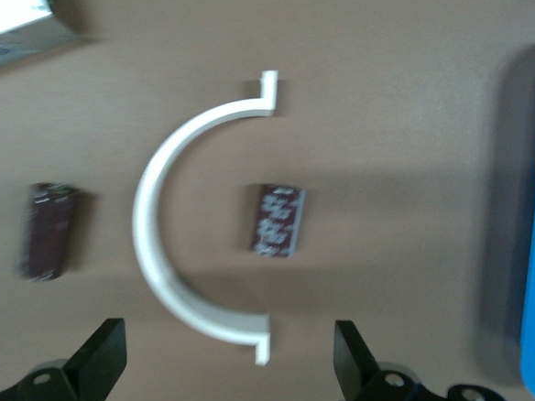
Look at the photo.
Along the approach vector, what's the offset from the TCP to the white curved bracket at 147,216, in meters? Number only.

0.077

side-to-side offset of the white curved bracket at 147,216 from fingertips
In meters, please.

left by 0.060

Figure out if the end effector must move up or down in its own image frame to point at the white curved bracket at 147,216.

up

